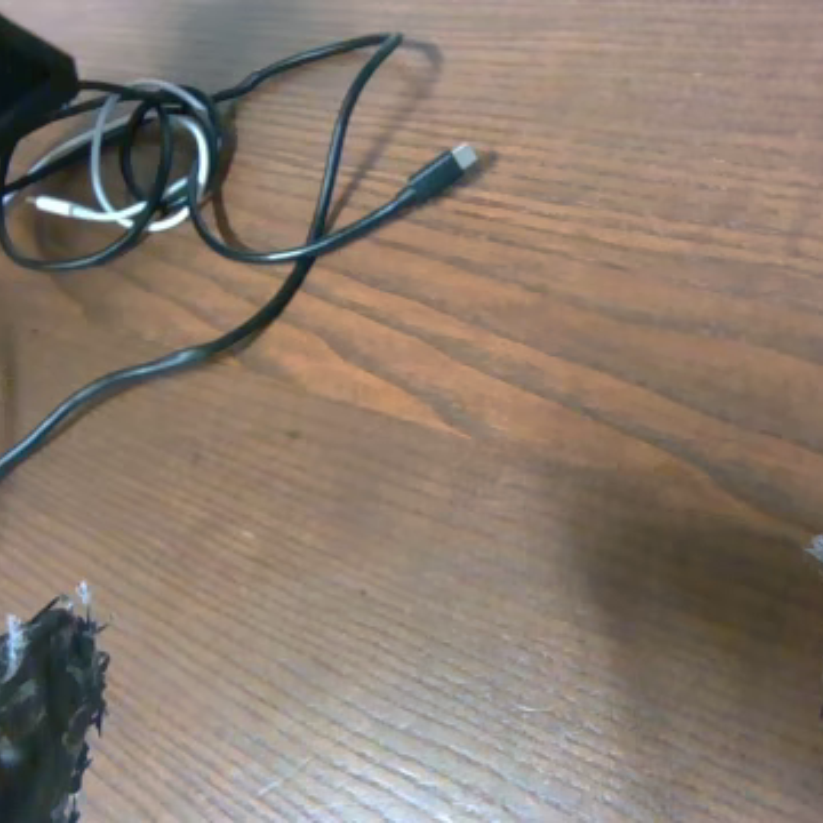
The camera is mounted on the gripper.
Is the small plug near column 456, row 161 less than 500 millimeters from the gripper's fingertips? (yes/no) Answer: Yes.
